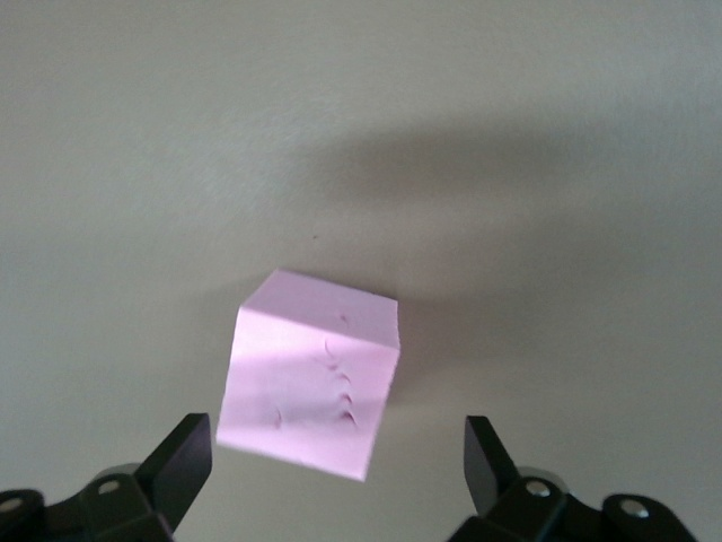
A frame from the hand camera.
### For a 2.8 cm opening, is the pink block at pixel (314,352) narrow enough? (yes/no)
no

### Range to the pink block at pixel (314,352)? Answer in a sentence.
The distance between the lens and the pink block at pixel (314,352) is 7 in.

